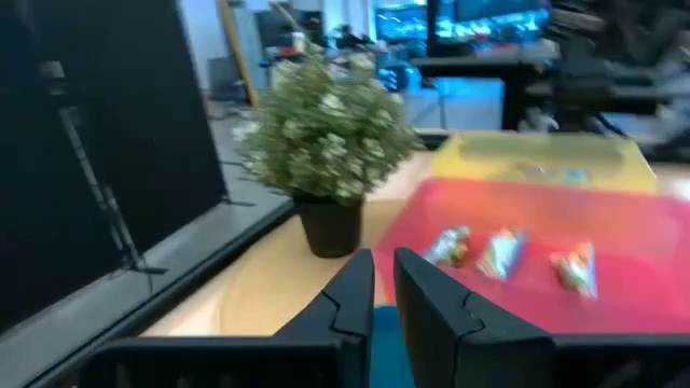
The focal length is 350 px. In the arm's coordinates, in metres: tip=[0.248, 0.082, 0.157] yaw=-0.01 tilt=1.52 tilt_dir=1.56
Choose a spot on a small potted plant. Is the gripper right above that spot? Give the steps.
Small potted plant: pixel (322, 140)
Going straight down, the gripper lands: below the picture
Gap right in the picture: about -0.034 m
Gap up in the picture: about 0.226 m
Picture right, in the arm's axes = (cos(yaw), sin(yaw)) = (cos(-0.01), sin(-0.01)) = (1.000, -0.010)
Picture up, in the arm's axes = (-sin(yaw), cos(yaw)) = (0.010, 1.000)
Move = gap right * picture right + gap up * picture up = -0.034 * (1.000, -0.010) + 0.226 * (0.010, 1.000) = (-0.032, 0.226) m
Goal = tip + move = (0.248, 0.082) + (-0.032, 0.226) = (0.216, 0.308) m
Length of the move = sqrt((-0.032)^2 + 0.226^2) = 0.228 m
Lined up (within 0.02 m)? 0.228 >= 0.02, so no
